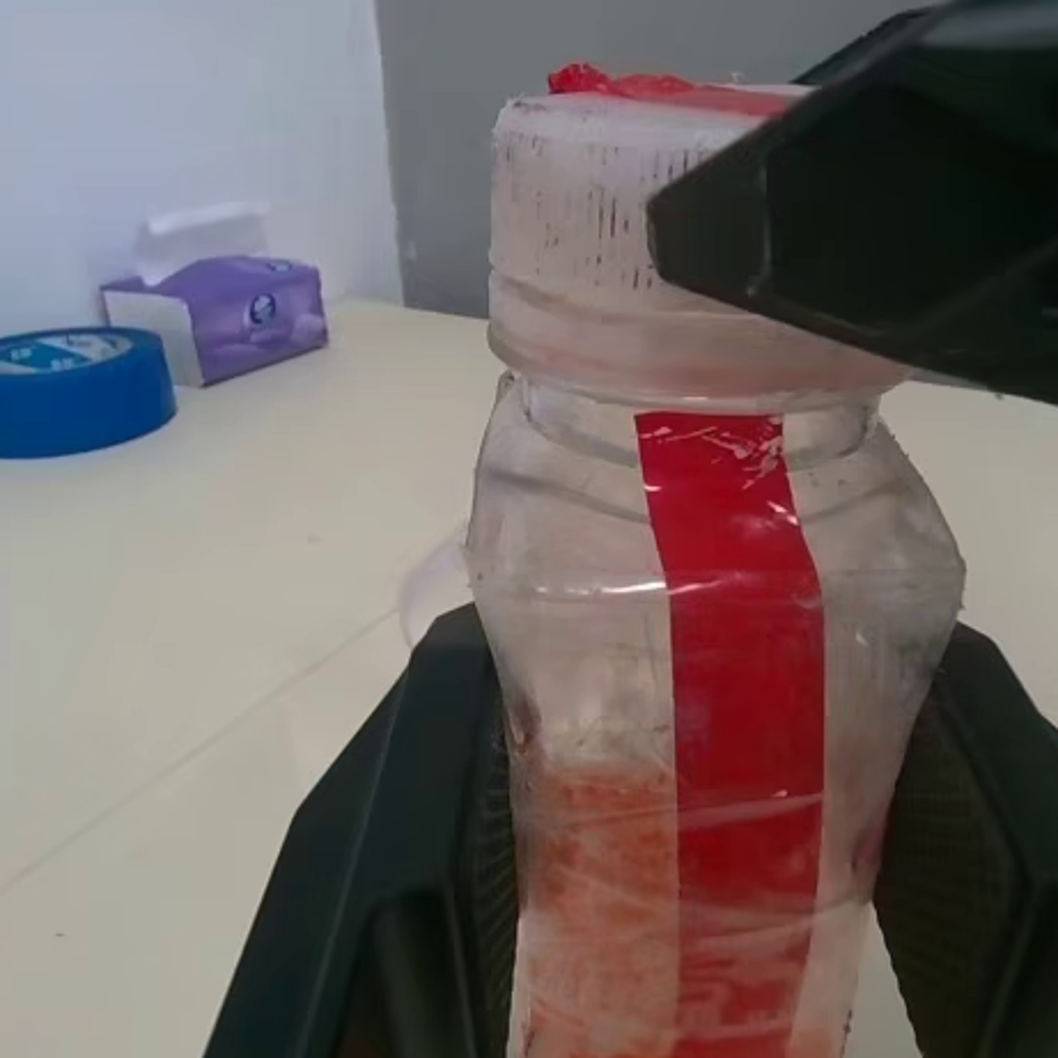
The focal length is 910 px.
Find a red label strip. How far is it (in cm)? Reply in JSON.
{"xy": [742, 577], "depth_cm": 6.2}
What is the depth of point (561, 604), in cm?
6.5
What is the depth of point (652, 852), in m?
0.070
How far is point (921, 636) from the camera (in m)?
0.066
